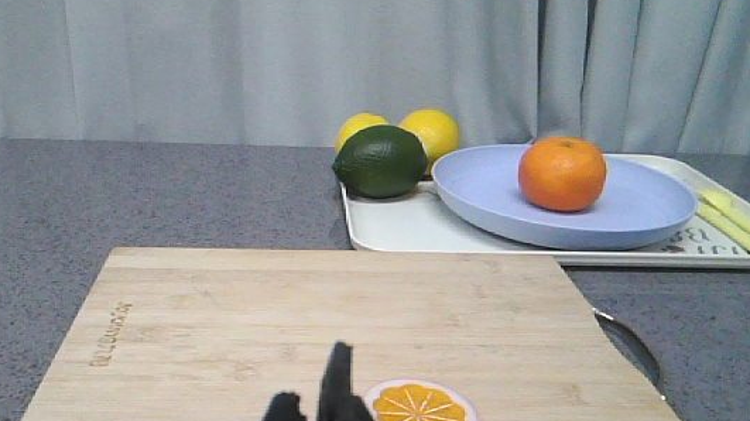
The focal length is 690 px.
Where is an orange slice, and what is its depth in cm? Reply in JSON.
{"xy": [425, 420], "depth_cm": 34.1}
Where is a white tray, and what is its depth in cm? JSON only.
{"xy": [415, 222], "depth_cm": 61.9}
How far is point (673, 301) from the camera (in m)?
0.503
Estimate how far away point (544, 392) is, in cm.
37.3
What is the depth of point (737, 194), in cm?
72.2
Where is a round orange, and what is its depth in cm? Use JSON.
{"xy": [564, 168], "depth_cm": 59.9}
